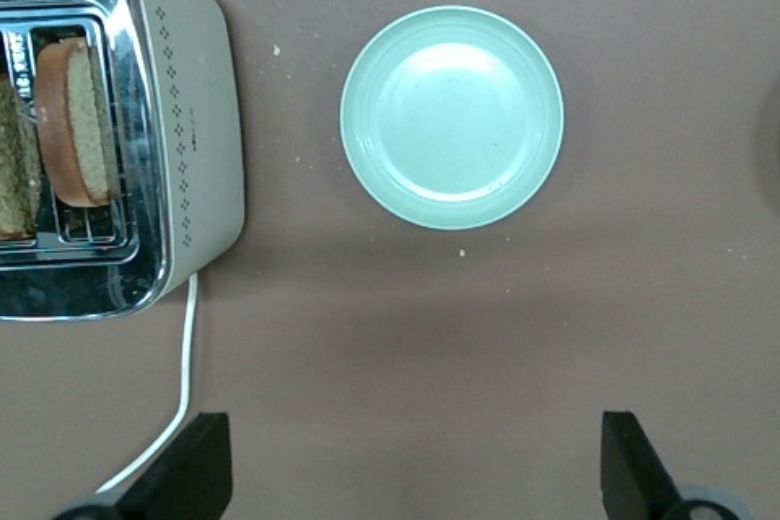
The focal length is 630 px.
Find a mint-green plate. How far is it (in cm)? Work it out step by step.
Pixel: (450, 103)
Edge pixels: (451, 7), (451, 229)
Apparent size = 229 − 7 = 222 px
True size ≈ 19.8 cm
Distance = focal length × true size / apparent size = 630 × 19.8 / 222 = 56.2 cm
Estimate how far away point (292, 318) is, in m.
0.61
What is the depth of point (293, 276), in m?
0.61
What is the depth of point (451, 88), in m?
0.58
